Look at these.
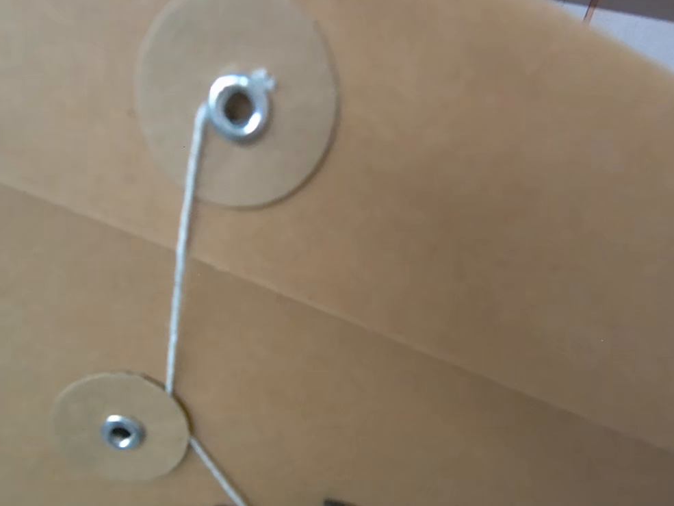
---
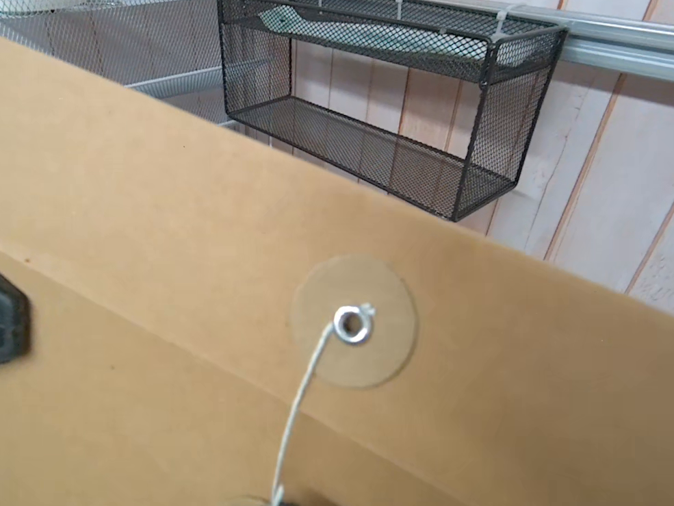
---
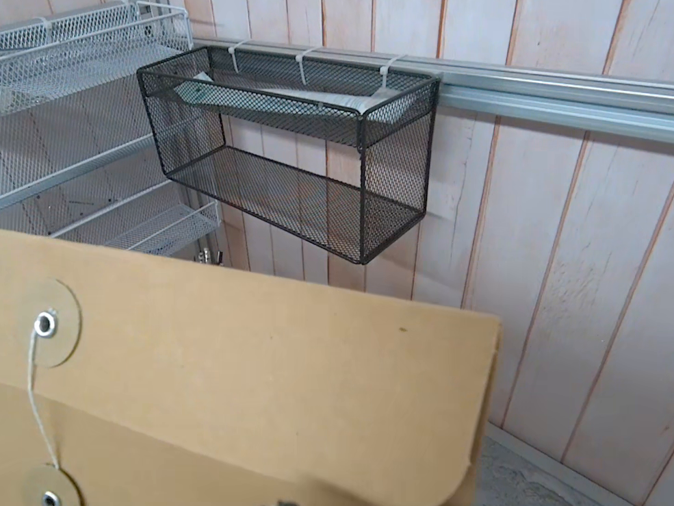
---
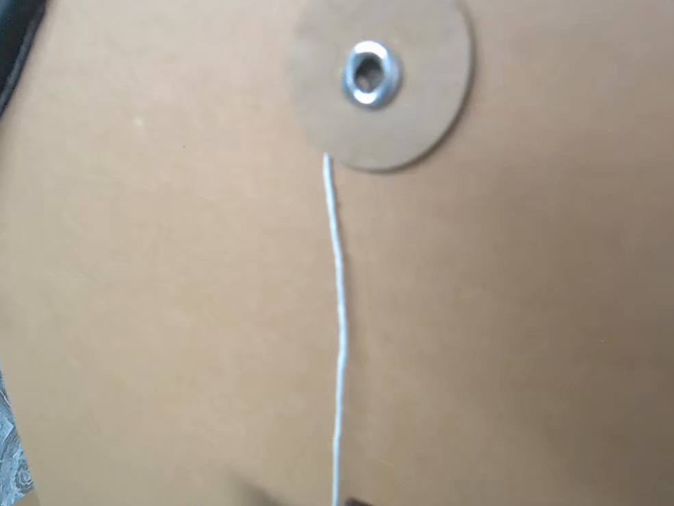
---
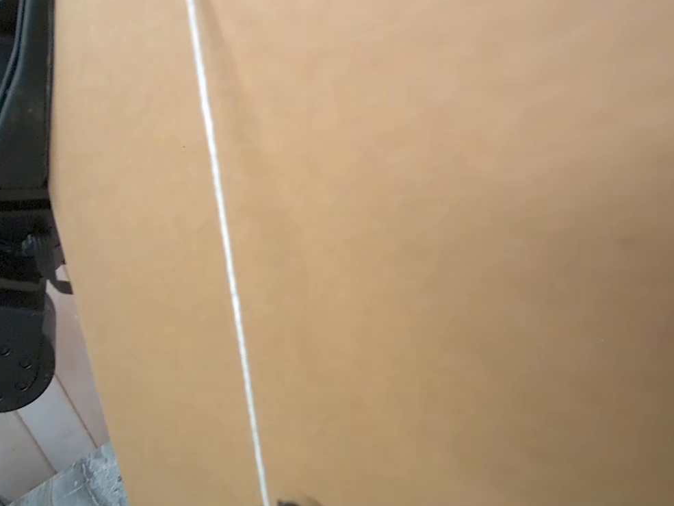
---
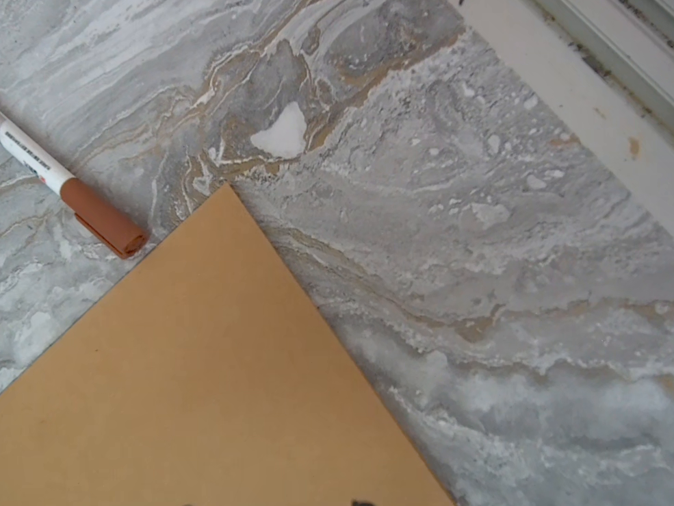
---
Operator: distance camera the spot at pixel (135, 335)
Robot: 16.8 cm
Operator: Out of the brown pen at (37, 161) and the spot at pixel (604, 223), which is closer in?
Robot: The spot at pixel (604, 223)
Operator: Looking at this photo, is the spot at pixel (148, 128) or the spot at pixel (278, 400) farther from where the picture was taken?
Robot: The spot at pixel (148, 128)
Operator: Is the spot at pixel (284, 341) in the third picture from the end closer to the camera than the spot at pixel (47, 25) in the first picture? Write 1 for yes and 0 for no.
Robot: 0
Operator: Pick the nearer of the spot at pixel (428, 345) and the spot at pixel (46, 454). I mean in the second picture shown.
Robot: The spot at pixel (428, 345)
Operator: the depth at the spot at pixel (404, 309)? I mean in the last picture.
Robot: 15.6 cm
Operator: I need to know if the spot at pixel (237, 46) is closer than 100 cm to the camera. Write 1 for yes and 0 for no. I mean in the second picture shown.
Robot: 1
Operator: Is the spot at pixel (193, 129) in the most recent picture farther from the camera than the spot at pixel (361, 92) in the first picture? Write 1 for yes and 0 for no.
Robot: 1
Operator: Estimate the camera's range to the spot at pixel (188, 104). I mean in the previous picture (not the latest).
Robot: 8.5 cm
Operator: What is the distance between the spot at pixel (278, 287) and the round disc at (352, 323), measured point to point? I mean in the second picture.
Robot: 1.6 cm
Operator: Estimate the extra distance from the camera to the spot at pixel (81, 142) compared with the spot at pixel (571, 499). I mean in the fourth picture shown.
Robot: 2.3 cm
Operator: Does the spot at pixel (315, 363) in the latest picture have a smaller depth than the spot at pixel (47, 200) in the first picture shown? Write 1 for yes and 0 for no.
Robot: 0
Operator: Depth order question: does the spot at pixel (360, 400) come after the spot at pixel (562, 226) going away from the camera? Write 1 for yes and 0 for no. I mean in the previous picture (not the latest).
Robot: 1
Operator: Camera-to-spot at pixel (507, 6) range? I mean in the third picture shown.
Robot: 42.5 cm
